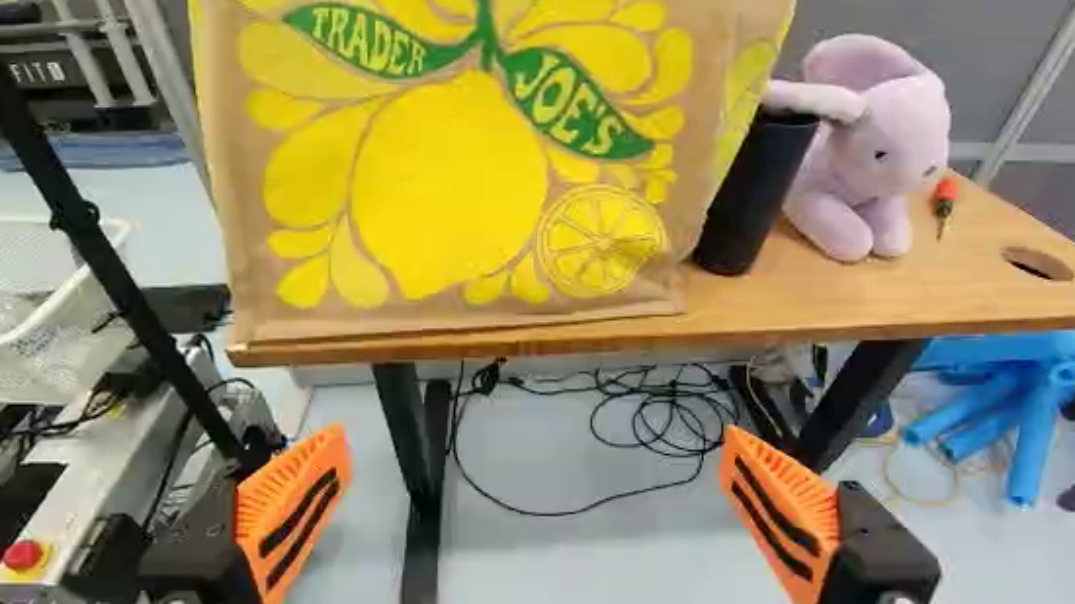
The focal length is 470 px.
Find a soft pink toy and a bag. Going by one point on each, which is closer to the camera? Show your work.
Soft pink toy: pixel (888, 139), depth: about 49.4 cm
Bag: pixel (460, 149), depth: about 41.7 cm
Depths: 41.7 < 49.4
Closer: bag
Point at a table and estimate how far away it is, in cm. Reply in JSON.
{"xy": [986, 294], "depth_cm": 52.5}
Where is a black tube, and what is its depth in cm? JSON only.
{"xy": [755, 196], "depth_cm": 47.0}
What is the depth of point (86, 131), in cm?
240.9
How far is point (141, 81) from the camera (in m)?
2.242
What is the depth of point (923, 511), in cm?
105.1
